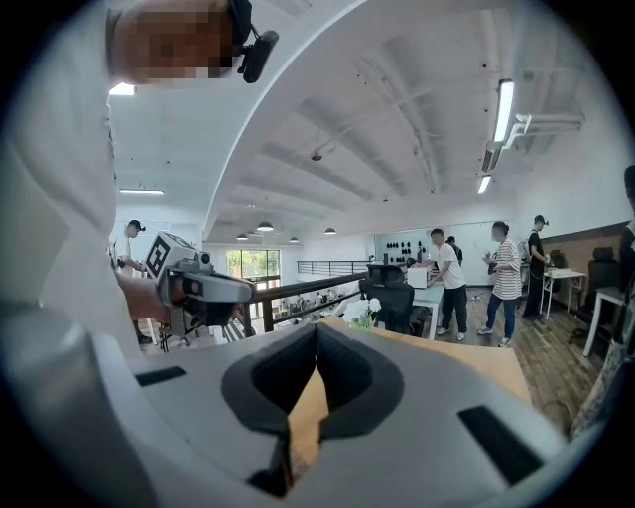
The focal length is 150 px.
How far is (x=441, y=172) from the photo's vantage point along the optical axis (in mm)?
3152

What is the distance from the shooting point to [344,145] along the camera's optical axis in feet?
8.533

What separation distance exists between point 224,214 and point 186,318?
22.560 ft

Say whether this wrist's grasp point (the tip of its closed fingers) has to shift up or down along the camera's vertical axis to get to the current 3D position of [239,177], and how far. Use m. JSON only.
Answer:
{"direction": "up", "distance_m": 0.866}

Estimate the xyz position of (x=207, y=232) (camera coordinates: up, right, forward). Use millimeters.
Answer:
(586, -3529, 4250)

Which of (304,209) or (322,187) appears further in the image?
(304,209)

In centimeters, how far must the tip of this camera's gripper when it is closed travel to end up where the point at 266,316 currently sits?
98.8

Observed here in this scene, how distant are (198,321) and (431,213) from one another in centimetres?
630.1

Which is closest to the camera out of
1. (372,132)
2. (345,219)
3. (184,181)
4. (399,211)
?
(372,132)

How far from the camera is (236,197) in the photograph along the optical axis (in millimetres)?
4719

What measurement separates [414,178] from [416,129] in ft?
7.484

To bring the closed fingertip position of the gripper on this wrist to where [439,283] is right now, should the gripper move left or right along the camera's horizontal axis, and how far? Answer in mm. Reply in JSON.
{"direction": "right", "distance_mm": 1899}

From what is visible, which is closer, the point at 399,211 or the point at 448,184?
the point at 448,184

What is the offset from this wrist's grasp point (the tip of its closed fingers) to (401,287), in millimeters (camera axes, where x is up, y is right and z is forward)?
(-227, 656, 929)

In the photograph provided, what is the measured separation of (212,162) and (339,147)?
285.3 cm

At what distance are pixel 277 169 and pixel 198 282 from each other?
4.189 m

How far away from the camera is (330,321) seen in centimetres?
101.9

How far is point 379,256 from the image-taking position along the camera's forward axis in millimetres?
6355

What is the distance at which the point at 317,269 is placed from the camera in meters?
7.079

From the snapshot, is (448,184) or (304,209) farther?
(304,209)

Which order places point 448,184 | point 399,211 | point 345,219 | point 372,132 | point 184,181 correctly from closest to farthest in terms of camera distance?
point 372,132, point 184,181, point 448,184, point 399,211, point 345,219

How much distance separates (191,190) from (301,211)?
4.033 meters

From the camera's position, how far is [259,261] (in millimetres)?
6950

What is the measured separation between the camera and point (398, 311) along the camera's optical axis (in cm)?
106.7

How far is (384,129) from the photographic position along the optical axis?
7.223 ft

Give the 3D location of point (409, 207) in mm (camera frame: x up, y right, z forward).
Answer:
(1655, 3600, 5132)

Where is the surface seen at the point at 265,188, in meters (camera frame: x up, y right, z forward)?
(1.932, -1.562, 4.290)
